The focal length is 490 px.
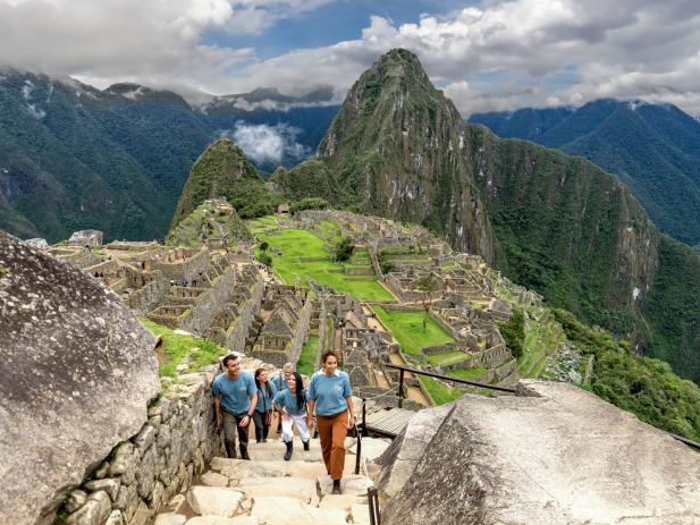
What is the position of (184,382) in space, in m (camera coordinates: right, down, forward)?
(-2.03, 1.47, 5.99)

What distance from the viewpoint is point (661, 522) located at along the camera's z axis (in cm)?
333

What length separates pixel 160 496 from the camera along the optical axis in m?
4.79

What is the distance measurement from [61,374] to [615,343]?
254ft

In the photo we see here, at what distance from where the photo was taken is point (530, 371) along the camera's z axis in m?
41.1

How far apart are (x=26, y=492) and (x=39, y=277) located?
6.79 feet

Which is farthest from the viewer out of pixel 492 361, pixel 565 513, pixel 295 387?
pixel 492 361

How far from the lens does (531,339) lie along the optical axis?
48.9 metres

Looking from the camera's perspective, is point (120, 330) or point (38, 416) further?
point (120, 330)

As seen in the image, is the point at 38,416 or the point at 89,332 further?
the point at 89,332

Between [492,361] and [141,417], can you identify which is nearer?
[141,417]

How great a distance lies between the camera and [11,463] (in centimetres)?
337

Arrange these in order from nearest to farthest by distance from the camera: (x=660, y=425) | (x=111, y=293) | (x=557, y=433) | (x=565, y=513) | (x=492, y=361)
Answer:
(x=565, y=513)
(x=557, y=433)
(x=111, y=293)
(x=492, y=361)
(x=660, y=425)

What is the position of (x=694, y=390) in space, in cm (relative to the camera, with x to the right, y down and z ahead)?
(3986, 1484, 5816)

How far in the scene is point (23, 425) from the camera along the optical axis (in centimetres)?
357

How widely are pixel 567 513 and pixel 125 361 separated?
4071 millimetres

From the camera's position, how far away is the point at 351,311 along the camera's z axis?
3416 cm

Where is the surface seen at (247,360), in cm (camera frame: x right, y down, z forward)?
(-182, 174, 872)

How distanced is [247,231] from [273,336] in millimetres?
39366

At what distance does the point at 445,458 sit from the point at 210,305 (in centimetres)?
1558

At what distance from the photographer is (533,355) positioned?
44.9 m

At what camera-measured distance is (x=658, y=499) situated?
3576 mm

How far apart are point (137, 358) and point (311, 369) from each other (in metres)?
16.5
